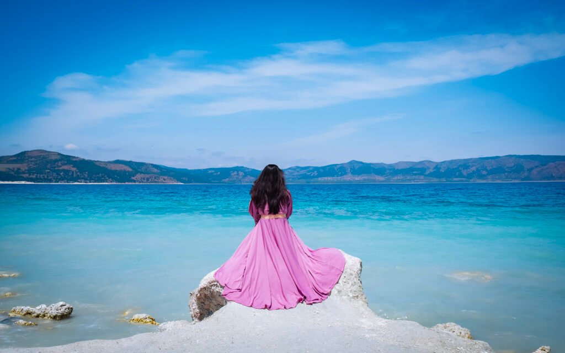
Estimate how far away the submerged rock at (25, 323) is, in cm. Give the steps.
Endpoints: (15, 321), (36, 325)
True size ≈ 35.0 cm
Apparent size = √((36 − 15)² + (325 − 321)²) = 21 px
Focal length ≈ 360 px
Distance = focal length × true size ÷ apparent size = 360 × 35.0 ÷ 21 = 600.0 cm
